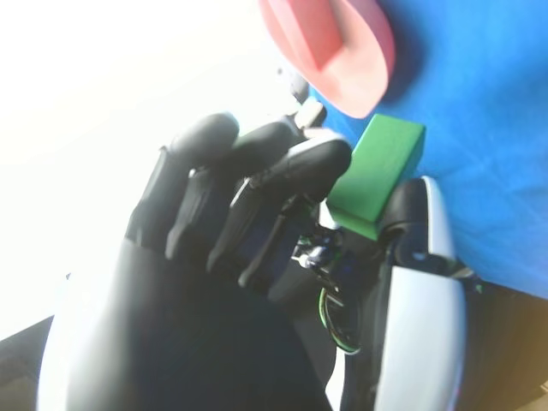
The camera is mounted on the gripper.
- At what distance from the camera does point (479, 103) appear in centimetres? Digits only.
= 15.8
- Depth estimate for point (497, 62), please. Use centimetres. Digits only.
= 13.1
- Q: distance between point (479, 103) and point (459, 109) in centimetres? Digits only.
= 1.7
